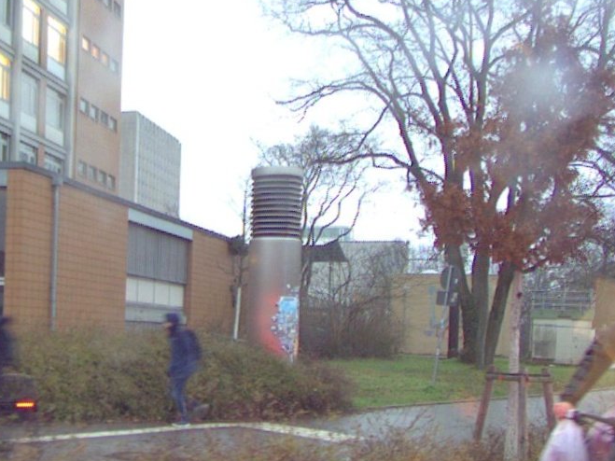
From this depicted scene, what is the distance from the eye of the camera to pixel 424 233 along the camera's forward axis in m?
10.9

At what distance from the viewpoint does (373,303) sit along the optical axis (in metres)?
44.0

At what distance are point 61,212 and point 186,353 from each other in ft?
34.4

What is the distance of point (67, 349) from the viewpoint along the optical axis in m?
14.0

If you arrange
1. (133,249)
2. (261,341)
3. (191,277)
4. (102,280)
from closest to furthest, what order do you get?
(261,341) < (102,280) < (133,249) < (191,277)

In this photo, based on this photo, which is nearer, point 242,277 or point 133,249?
point 242,277

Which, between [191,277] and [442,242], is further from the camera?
[191,277]

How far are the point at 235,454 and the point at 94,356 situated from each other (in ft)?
24.7

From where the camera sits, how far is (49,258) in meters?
22.1

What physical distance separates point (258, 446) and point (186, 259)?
970 inches

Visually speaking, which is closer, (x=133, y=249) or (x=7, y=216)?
(x=7, y=216)

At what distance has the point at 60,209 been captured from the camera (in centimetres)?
2277

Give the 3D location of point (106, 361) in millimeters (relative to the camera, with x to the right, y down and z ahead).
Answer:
(-3092, 1938, 14101)

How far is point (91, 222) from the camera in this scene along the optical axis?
24.5 meters

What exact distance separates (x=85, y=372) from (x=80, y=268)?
1068 centimetres

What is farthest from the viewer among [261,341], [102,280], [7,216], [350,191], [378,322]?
[350,191]

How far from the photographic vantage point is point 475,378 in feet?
90.0

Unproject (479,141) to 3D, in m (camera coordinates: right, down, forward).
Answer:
(1.67, -0.84, 10.23)

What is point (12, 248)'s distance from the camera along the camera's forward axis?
68.3 feet

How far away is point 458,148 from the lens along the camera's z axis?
10.5m

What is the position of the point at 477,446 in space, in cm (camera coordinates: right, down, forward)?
(163, 205, 953)

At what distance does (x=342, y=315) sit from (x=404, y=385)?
21310 mm

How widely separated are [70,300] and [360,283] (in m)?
26.1
